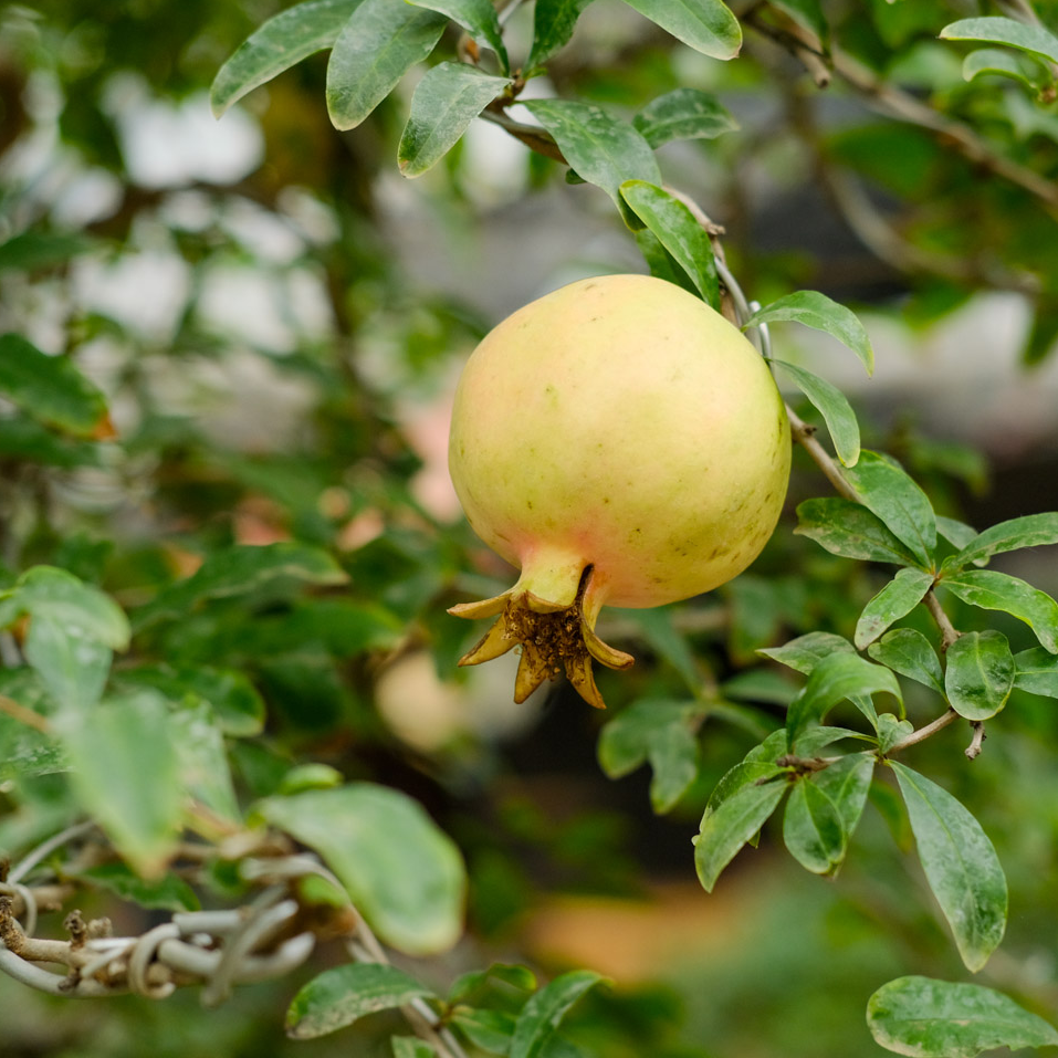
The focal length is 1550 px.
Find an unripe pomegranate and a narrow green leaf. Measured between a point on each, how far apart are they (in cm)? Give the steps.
Unripe pomegranate: pixel (613, 465), depth ≈ 30.9 cm
Narrow green leaf: pixel (957, 866), depth ≈ 31.7 cm
Offset in the image plane ≈ 10.8 cm
Depth offset = 31.7 - 30.9 = 0.8 cm
Straight-line distance = sqrt(offset in the image plane^2 + depth offset^2) = sqrt(10.8^2 + 0.8^2) = 10.8 cm
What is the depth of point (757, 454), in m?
0.32
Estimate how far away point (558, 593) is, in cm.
32.4
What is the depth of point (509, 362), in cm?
32.0
